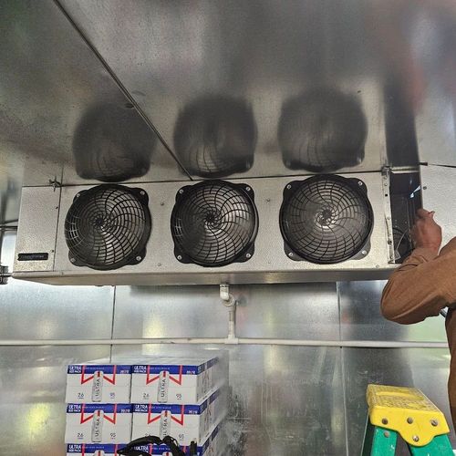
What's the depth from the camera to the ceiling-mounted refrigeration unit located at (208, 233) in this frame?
Its depth is about 2.5 meters.
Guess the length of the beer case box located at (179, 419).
Maybe 0.3 meters.
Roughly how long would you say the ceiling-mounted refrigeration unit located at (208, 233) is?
I'd guess 1.5 meters.
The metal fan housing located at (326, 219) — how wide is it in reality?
0.3 meters, roughly.
